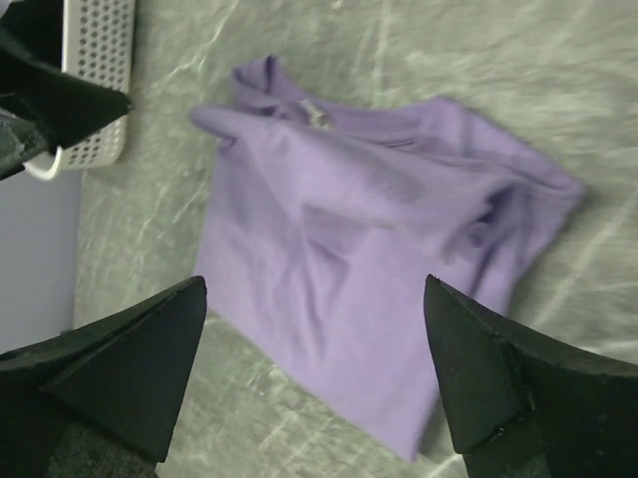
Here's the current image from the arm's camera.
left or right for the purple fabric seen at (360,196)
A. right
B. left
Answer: A.
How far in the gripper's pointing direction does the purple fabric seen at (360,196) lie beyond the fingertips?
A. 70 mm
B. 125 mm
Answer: A.
